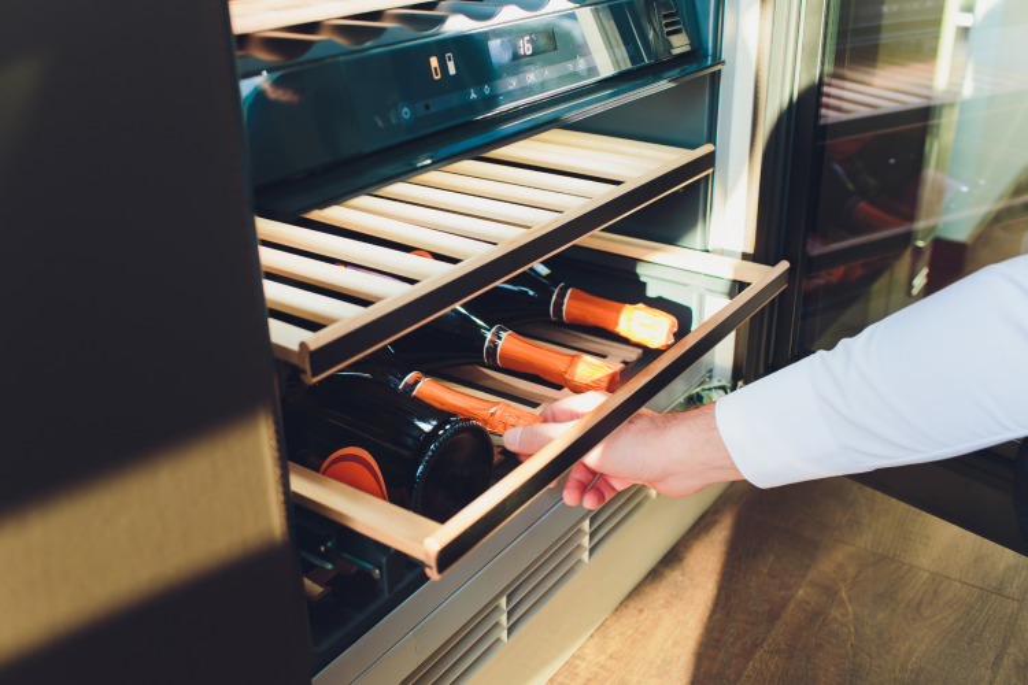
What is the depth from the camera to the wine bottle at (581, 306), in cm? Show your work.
Opposite edges: (475, 297), (678, 328)
Actual size parallel to the image plane: about 30.0 cm
Size in pixels = sqrt((678 - 475)^2 + (328 - 297)^2) = 205 px
Focal length: about 770 px
Depth = focal length * actual size / size in pixels = 770 * 30.0 / 205 = 112.7 cm
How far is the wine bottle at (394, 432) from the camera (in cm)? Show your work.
Opposite edges: (284, 399), (489, 485)
Actual size parallel to the image plane: about 24.1 cm
Size in pixels = sqrt((489 - 284)^2 + (485 - 399)^2) = 222 px
Depth = focal length * actual size / size in pixels = 770 * 24.1 / 222 = 83.6 cm
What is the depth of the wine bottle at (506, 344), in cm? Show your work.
Opposite edges: (393, 342), (619, 380)
Actual size parallel to the image plane: about 31.7 cm
Size in pixels = sqrt((619 - 393)^2 + (380 - 342)^2) = 229 px
Depth = focal length * actual size / size in pixels = 770 * 31.7 / 229 = 106.6 cm
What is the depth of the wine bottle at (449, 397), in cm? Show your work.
Opposite edges: (361, 358), (527, 426)
Actual size parallel to the image plane: about 21.3 cm
Size in pixels = sqrt((527 - 361)^2 + (426 - 358)^2) = 179 px
Depth = focal length * actual size / size in pixels = 770 * 21.3 / 179 = 91.6 cm
